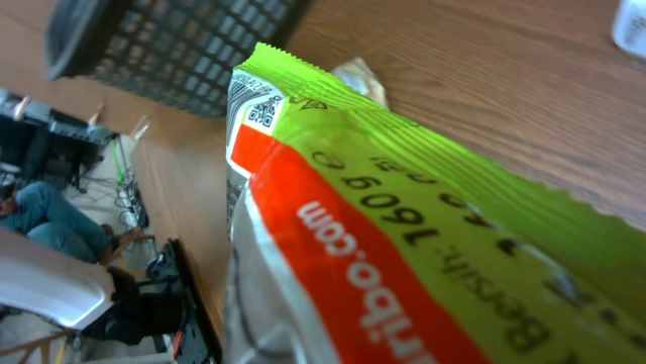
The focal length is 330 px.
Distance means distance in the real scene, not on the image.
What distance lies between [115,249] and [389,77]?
2.228m

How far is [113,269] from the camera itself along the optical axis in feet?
1.472

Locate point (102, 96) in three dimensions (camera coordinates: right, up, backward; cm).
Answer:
(-54.1, 20.8, -80.6)

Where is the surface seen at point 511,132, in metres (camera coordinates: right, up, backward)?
(0.194, 0.048, -0.330)

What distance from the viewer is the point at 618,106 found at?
28.2 cm

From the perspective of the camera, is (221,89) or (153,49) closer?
(153,49)

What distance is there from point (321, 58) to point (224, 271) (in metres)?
0.385

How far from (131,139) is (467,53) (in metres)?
0.881

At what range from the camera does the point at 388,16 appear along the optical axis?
0.475 m

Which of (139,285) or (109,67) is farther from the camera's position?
(139,285)

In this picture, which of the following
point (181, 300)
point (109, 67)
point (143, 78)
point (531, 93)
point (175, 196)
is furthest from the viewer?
point (175, 196)

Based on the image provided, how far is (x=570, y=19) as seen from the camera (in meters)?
0.325

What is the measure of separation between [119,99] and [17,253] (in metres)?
0.613

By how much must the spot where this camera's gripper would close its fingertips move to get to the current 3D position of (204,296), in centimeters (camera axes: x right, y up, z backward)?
(-19.6, -16.3, -45.9)

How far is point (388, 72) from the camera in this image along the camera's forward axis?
1.463 ft

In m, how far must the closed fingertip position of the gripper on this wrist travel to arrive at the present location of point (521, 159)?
0.303

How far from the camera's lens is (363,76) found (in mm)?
433

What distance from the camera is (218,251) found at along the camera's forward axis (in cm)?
56.3

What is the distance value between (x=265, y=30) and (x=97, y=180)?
3.675m

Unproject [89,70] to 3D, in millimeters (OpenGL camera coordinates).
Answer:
(-307, 146, -431)

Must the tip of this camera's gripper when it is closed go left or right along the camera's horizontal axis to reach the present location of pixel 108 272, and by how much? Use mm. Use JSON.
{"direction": "left", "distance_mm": 282}

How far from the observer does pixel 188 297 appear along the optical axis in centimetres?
53.9

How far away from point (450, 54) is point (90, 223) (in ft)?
7.330

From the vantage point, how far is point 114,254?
2063 mm

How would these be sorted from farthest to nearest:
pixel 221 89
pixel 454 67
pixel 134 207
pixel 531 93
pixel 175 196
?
pixel 134 207
pixel 175 196
pixel 221 89
pixel 454 67
pixel 531 93

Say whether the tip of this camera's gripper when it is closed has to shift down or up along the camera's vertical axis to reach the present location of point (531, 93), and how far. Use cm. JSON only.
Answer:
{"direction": "up", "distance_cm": 12.3}

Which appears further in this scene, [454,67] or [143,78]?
[143,78]
